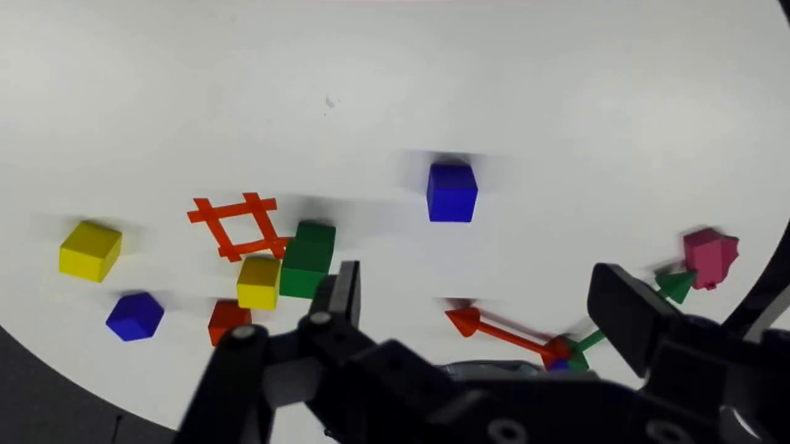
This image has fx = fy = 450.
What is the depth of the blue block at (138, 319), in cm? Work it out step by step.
Actual span ≈ 6.8 cm
Opposite edges: (118, 300), (153, 333)
Span in pixels = √((153 - 118)² + (333 - 300)²) = 48 px
Distance = focal length · actual span / span in pixels = 450 · 6.8 / 48 = 63.8 cm
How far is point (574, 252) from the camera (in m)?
0.61
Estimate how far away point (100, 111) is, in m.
0.47
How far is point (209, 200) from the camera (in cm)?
54.3
